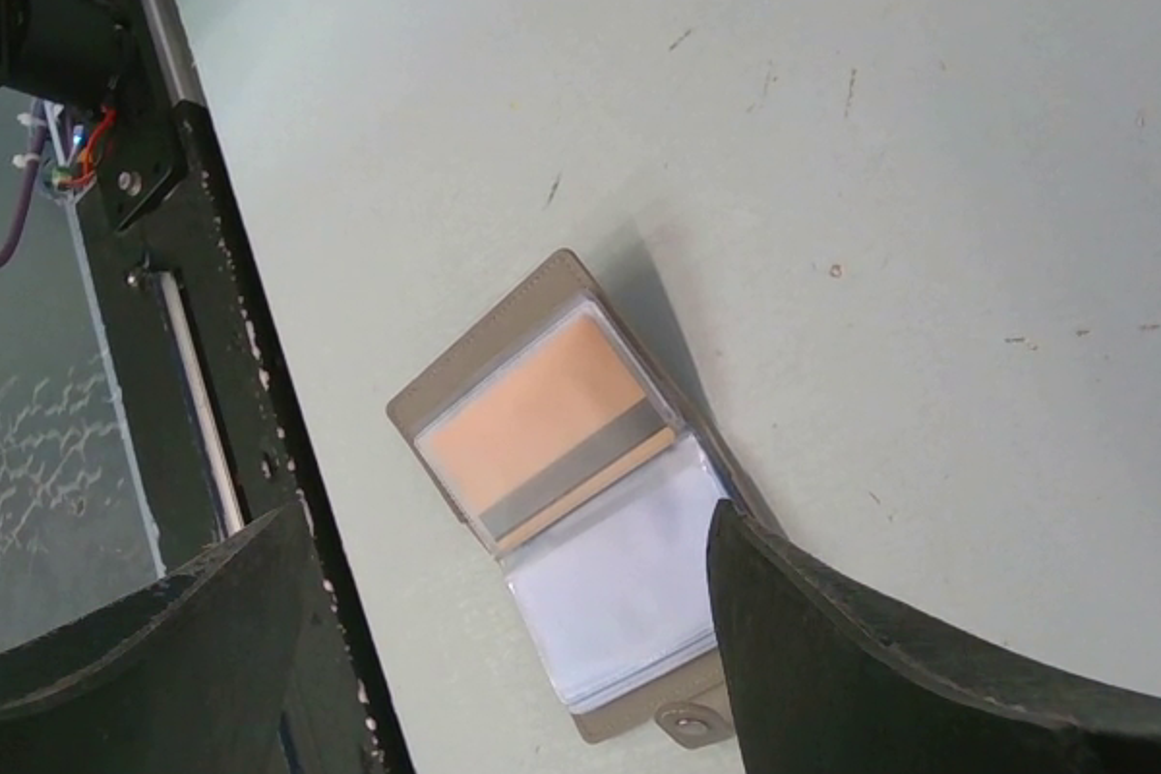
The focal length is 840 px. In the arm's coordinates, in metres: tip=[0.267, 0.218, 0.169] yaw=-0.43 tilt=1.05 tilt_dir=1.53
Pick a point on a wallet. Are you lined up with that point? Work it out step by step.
Wallet: at (571, 455)
Spot straight below the gripper: (769, 498)
Offset right in the image ≈ -0.068 m
Offset up in the image ≈ 0.015 m
Image right, in the arm's axes = (cos(yaw), sin(yaw)) = (cos(-0.43), sin(-0.43)) = (0.909, -0.417)
Image up, in the arm's axes = (-sin(yaw), cos(yaw)) = (0.417, 0.909)
Move = offset right × image right + offset up × image up = -0.068 × (0.909, -0.417) + 0.015 × (0.417, 0.909) = (-0.056, 0.042) m
Target = tip + move = (0.267, 0.218) + (-0.056, 0.042) = (0.211, 0.260) m
Length of the move = √((-0.056)² + 0.042²) = 0.070 m
Lined up (within 0.02 m)? 0.070 ≥ 0.02, so no
